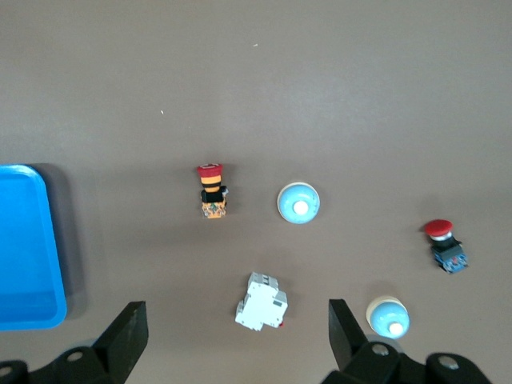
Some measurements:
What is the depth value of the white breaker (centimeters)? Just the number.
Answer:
47.6
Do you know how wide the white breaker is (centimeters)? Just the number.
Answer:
6.7
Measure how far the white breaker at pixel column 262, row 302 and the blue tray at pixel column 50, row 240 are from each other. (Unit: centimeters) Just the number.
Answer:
33.5
